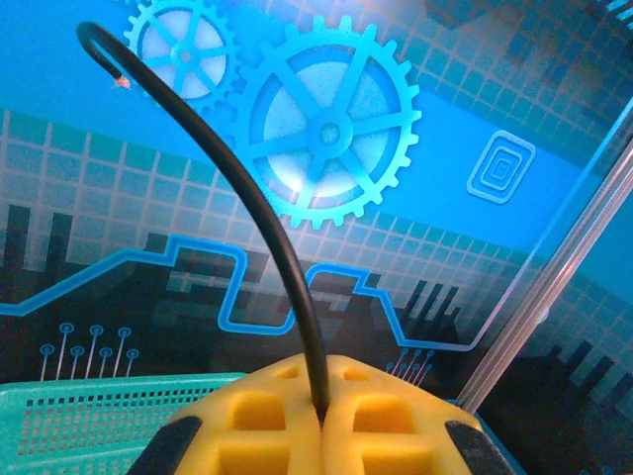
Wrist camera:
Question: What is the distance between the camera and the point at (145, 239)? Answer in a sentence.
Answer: The point at (145, 239) is at a depth of 510 mm.

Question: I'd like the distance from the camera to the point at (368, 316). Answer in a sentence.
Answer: The camera sees the point at (368, 316) at a depth of 721 mm.

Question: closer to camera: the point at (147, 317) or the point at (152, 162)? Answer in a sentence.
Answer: Comparing the point at (147, 317) with the point at (152, 162), the nearer to the camera is the point at (152, 162).

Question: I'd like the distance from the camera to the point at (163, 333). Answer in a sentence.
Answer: Relative to the camera, the point at (163, 333) sits at a depth of 585 mm.

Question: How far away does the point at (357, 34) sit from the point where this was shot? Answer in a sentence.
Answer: The point at (357, 34) lies at roughly 483 mm from the camera.

